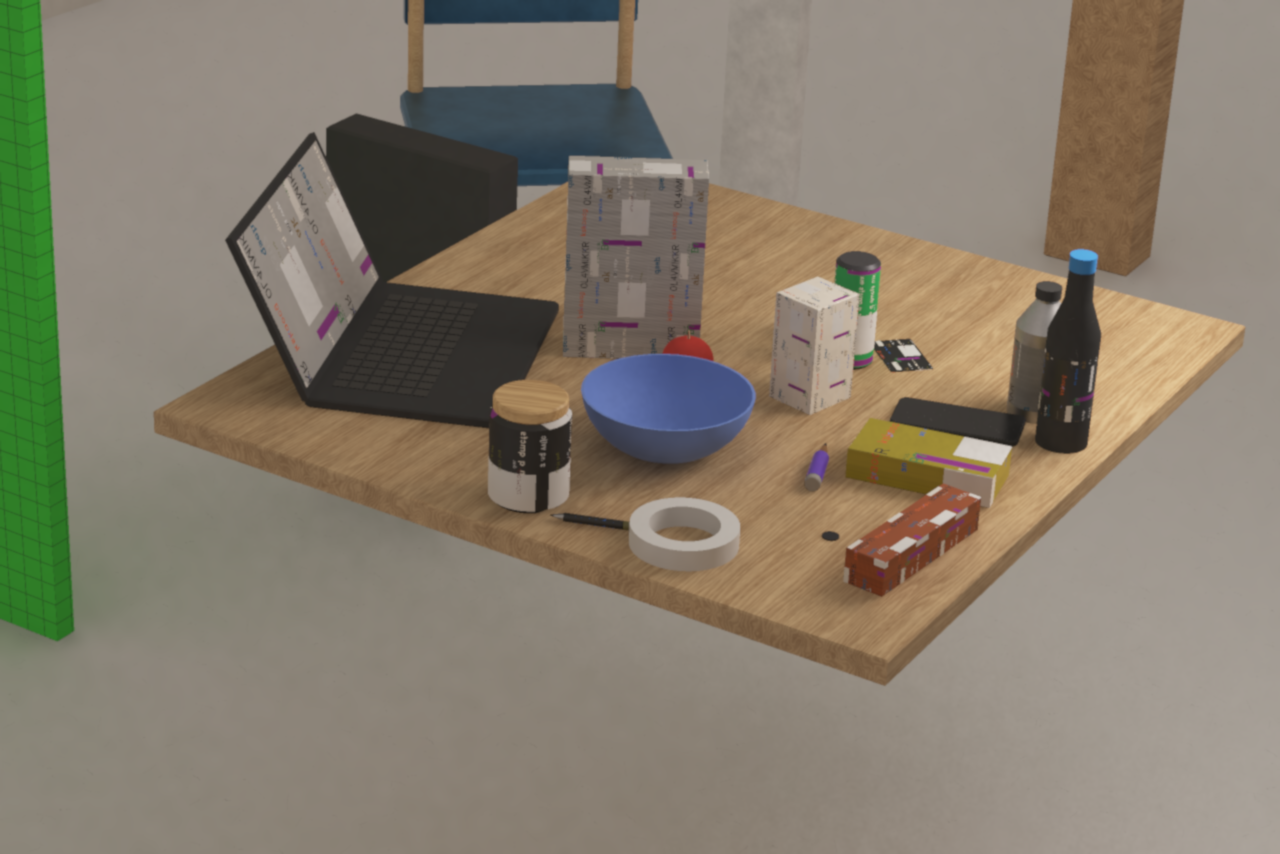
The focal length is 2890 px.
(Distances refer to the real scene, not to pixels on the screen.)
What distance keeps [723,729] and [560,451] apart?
1.23 meters

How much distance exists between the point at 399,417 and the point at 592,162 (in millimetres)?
378

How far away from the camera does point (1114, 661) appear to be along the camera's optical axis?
4.41 m

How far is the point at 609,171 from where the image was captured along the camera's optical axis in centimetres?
333.0

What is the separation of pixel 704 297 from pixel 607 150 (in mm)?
1416

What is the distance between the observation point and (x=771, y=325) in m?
3.53

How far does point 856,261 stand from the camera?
337.8 centimetres

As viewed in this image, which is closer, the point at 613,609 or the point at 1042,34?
the point at 613,609

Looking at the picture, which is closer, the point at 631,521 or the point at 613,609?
the point at 631,521

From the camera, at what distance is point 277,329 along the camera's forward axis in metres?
3.25

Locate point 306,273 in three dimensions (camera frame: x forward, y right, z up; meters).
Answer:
(3.360, -0.388, 0.179)

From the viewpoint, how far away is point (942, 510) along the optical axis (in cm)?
303.5

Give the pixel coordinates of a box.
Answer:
(927, 460)

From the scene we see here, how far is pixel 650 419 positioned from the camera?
10.732 feet

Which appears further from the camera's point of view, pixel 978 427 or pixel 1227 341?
pixel 1227 341

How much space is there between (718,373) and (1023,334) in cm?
35.0

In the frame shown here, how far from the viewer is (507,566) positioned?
15.077 feet

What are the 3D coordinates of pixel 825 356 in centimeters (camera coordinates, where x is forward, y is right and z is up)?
(329.4, 21.2, 8.0)
